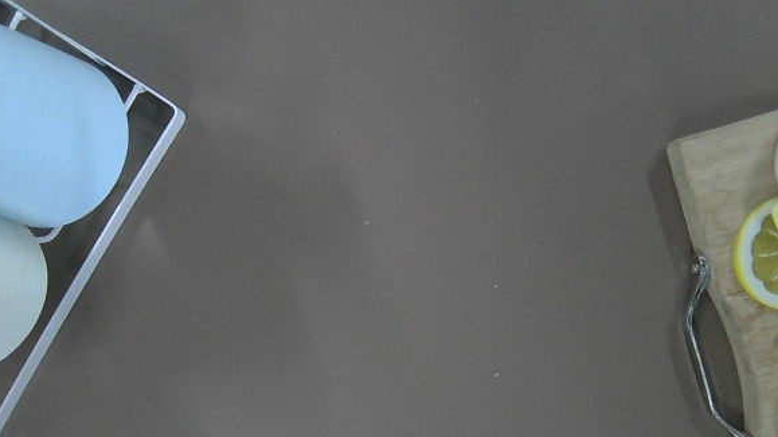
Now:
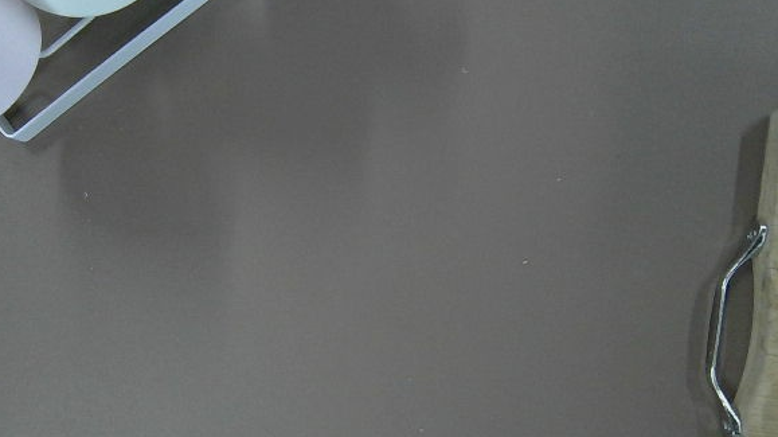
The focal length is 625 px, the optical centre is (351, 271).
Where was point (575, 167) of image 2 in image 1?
[506, 269]
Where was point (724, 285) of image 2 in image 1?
[690, 325]
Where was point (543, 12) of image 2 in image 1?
[416, 139]
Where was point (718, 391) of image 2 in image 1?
[726, 425]
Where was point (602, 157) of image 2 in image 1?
[527, 250]
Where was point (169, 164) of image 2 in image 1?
[130, 417]
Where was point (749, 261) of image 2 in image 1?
[704, 293]
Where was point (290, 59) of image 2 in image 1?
[202, 276]
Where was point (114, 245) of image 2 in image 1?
out of view
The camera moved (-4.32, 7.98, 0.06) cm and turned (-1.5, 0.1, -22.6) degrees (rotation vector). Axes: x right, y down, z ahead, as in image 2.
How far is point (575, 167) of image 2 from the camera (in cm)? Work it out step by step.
In image 1: (506, 269)
Lens distortion: small
With the camera's turn undone = (506, 269) rotated by (1.5, -0.1, 22.6) degrees = (497, 313)
Disparity in y = 313 - 167 = 146 px
Pixels from centre = 313 - 271 = 42 px
Depth = (focal length * move down - pixels from centre * move ahead) / disparity = (625 * 7.98 - 42 * 0.06) / 146 = (4987.5 - 2.52) / 146 = 4984.98 / 146 = 34.1 cm
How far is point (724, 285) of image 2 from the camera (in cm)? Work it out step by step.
In image 1: (690, 325)
Lens distortion: small
With the camera's turn undone = (690, 325) rotated by (1.5, -0.1, 22.6) degrees = (644, 434)
Disparity in y = 434 - 285 = 149 px
Pixels from centre = 434 - 271 = 163 px
Depth = (focal length * move down - pixels from centre * move ahead) / disparity = (625 * 7.98 - 163 * 0.06) / 149 = (4987.5 - 9.78) / 149 = 4977.72 / 149 = 33.4 cm
